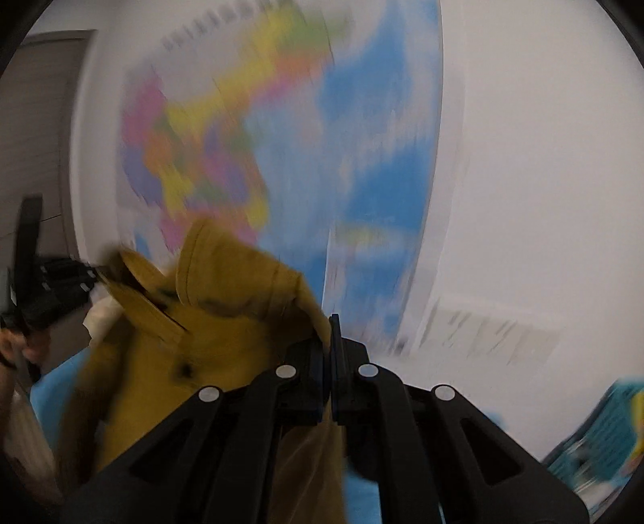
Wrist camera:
> Not the pixel distance, the real one: how far is the spot at pixel (484, 94) from the spot at pixel (202, 112)? Tell me briefly.
Straight line: 0.409 meters.
> How far does the spot at pixel (202, 112) lie from the point of view of this shot? Answer in a sentence.
I'd estimate 0.323 meters.
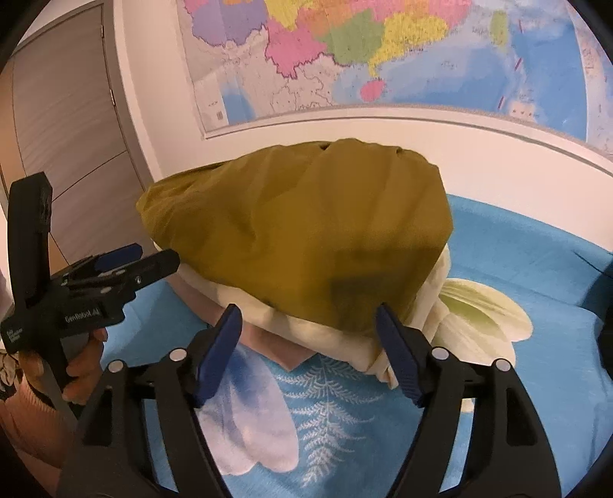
> Not the pixel distance, the real one: how far is the spot at pixel (161, 224) from the spot at pixel (239, 59)? Tell me briefly.
Straight line: 0.326 meters.
> How far does the spot at pixel (474, 189) lie from the point of view of this shot? Answer in a sentence.
I'd estimate 0.221 meters.
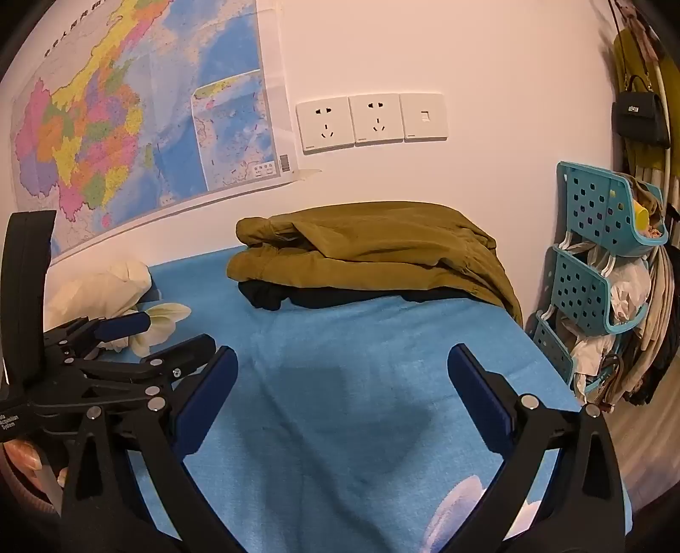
> Not the pixel distance, the real one: how far is the spot at pixel (239, 128) from the spot at pixel (236, 94)? Tell me briefly.
Straight line: 0.061 meters.
> How far does the spot at pixel (362, 405) lie from the point of view of this shot? Answer in a sentence.
I'd estimate 0.200 meters.
